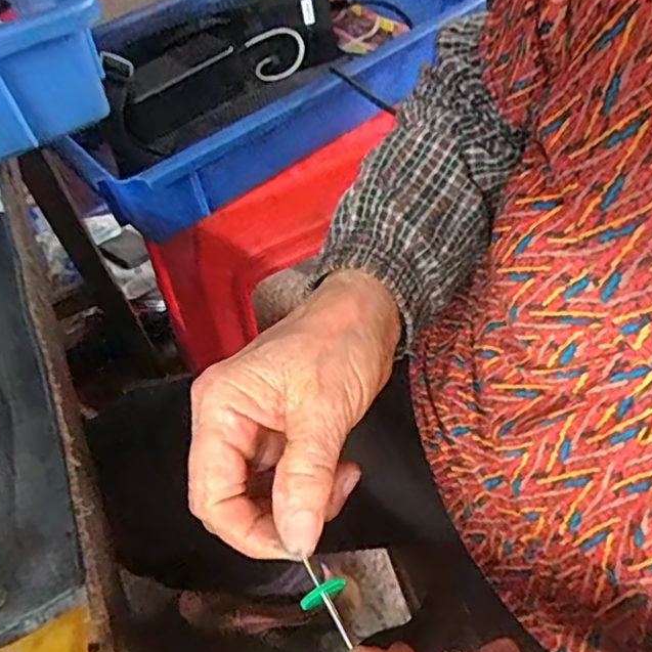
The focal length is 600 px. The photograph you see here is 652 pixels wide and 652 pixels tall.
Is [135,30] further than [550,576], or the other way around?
[135,30]

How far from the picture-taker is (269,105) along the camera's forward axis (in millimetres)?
505

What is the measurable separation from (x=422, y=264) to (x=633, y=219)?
0.344 ft

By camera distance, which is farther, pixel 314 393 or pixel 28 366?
pixel 28 366

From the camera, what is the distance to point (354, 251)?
0.888 feet

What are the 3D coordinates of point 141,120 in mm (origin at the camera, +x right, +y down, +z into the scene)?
(-182, -203, 600)

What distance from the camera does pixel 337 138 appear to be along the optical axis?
0.591 meters

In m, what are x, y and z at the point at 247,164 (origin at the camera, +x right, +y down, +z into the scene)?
(-0.068, -0.141, 0.527)

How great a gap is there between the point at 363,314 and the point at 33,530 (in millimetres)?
145

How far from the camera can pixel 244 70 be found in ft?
2.176

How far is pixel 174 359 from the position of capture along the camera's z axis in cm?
111.1

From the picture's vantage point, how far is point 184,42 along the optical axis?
0.673 meters

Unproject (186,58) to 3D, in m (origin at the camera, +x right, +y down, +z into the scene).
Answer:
(-0.149, -0.287, 0.650)

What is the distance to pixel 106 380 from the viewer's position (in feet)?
3.410

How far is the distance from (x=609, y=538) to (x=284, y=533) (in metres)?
0.133

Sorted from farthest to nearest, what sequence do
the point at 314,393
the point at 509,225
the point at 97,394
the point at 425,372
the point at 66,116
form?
the point at 97,394 → the point at 66,116 → the point at 425,372 → the point at 509,225 → the point at 314,393

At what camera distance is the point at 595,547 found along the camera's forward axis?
0.246 metres

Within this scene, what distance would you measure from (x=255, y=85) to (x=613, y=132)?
55.3 centimetres

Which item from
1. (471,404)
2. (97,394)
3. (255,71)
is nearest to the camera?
(471,404)

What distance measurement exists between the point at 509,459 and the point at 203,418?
0.455ft

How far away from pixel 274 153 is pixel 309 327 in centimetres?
34.2

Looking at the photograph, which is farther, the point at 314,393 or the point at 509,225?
the point at 509,225

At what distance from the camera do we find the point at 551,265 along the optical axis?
0.224 meters
